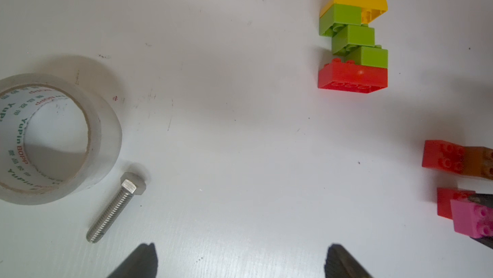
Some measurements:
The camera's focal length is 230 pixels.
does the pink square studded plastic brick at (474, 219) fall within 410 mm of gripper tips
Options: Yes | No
Yes
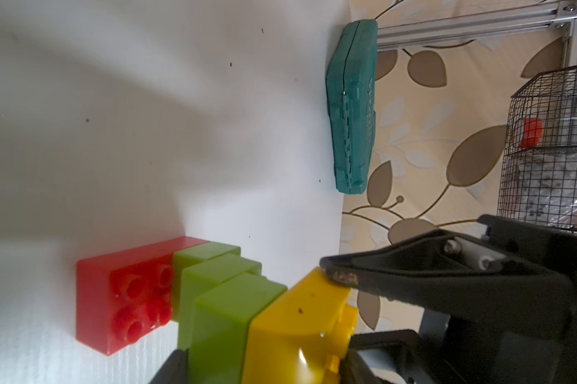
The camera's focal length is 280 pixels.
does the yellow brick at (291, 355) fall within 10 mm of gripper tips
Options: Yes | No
No
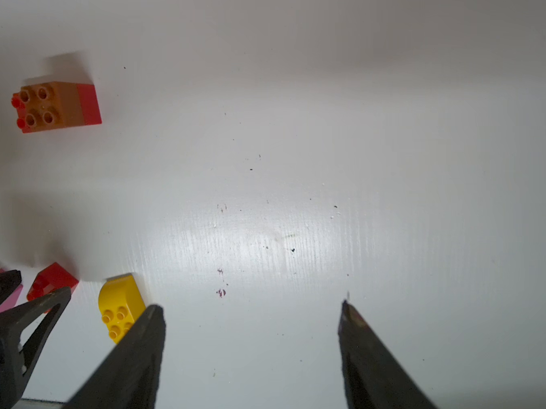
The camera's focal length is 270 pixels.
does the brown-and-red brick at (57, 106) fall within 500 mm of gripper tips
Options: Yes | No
Yes
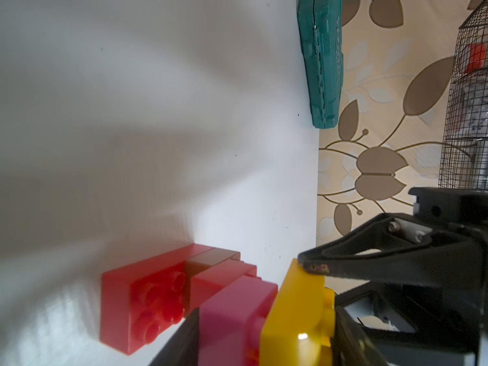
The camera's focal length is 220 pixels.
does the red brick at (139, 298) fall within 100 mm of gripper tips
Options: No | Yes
Yes
